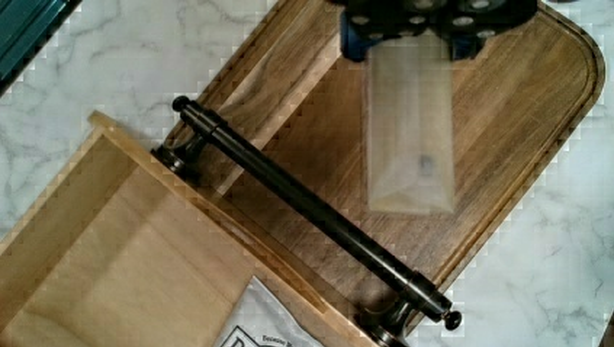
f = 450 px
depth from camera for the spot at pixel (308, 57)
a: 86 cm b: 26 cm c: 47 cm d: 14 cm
c: 47 cm
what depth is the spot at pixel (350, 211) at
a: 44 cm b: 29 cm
a: 44 cm
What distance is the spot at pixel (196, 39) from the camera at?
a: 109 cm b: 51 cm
b: 51 cm
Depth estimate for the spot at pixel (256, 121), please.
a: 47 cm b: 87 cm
a: 47 cm
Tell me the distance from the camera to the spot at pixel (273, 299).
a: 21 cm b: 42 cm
b: 42 cm
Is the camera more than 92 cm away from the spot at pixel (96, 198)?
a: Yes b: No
b: No
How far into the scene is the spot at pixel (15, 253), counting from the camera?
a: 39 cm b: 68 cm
a: 39 cm
